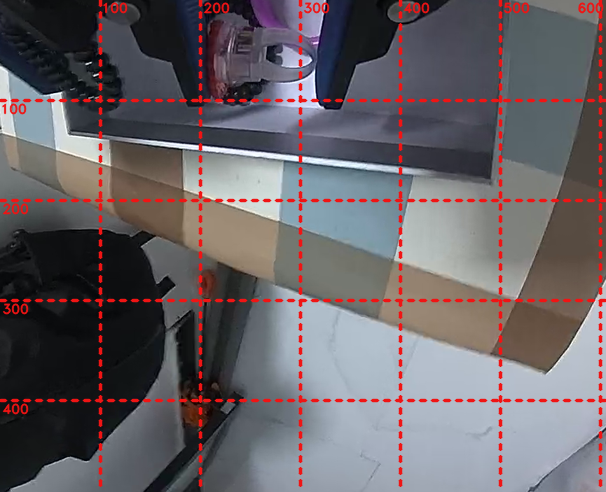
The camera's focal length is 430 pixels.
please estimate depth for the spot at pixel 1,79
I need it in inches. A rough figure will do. Close to 11 in.
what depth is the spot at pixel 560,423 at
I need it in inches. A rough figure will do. 27 in.
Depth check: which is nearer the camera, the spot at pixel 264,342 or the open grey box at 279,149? The open grey box at 279,149 is closer.
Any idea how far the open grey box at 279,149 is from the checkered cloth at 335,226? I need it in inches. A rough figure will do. It comes to 3 in.
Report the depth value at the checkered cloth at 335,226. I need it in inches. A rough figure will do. 8 in.
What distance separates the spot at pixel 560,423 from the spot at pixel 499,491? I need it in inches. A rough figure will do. It comes to 11 in.
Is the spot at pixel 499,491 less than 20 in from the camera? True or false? false
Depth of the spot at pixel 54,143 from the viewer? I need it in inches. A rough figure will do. Its depth is about 11 in.
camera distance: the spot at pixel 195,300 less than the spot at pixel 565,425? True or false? false
